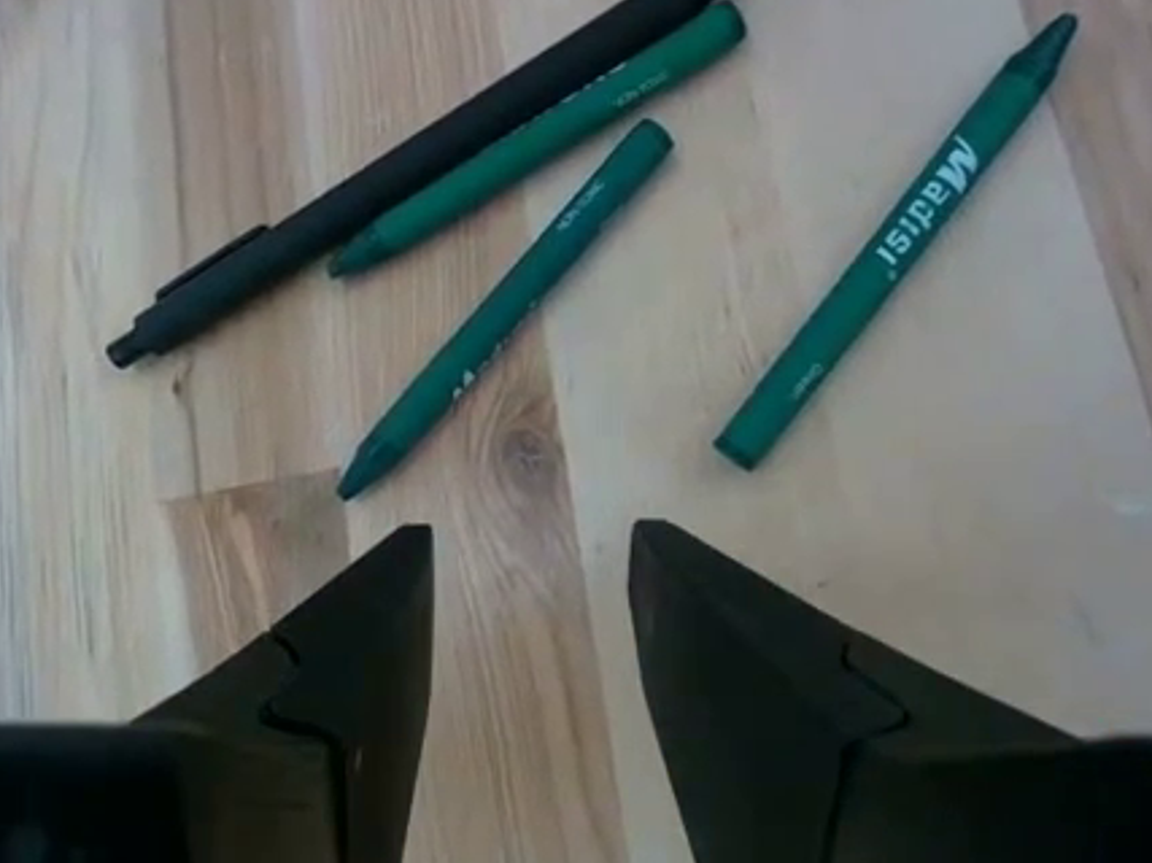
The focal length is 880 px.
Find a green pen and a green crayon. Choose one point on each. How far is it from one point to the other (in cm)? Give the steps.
Green pen: at (710, 36), depth ≈ 15.4 cm
Green crayon: at (891, 254), depth ≈ 13.8 cm
Offset in the image plane ≈ 4.8 cm
Depth offset = 15.4 − 13.8 = 1.6 cm
Straight-line distance = √(offset in the image plane² + depth offset²) = √(4.8² + 1.6²) = 5.1 cm
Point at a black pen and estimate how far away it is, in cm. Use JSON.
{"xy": [279, 246], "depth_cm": 17.4}
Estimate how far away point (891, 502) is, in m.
0.137
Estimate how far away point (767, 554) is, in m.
0.142
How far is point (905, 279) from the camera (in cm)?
14.2
